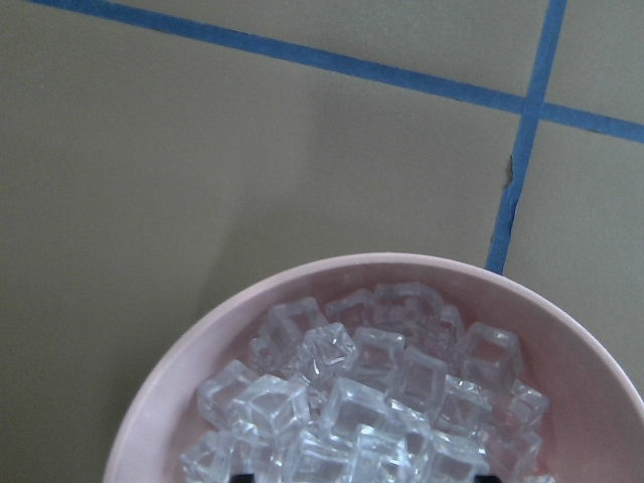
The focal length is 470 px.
| the spot at pixel (329, 25) to the spot at pixel (570, 84) straight line (cm) | 14 |
| camera-to-spot at pixel (511, 174) distance (cm) | 26 |
| the spot at pixel (329, 25) camera range (cm) | 26 |
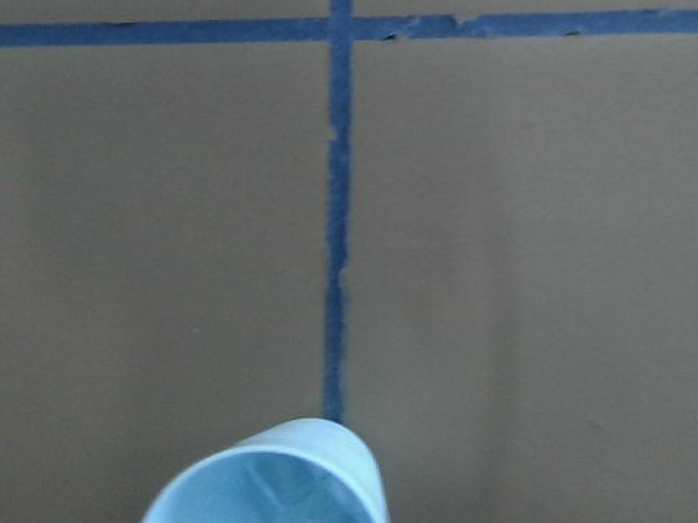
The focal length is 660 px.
| the spot at pixel (418, 43) to the spot at pixel (697, 183) straight line (cm) | 13 |
| camera-to-spot at pixel (103, 254) distance (cm) | 29 |
| the spot at pixel (697, 183) camera range (cm) | 26 |
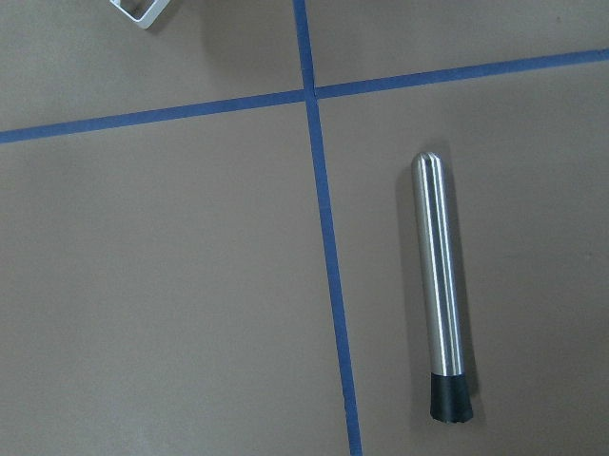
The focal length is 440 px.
| the spot at pixel (503, 247) to the spot at pixel (229, 191) straight line (cm) | 23 |
| camera-to-spot at pixel (294, 360) distance (cm) | 37 |
| the spot at pixel (598, 24) camera range (cm) | 35 |
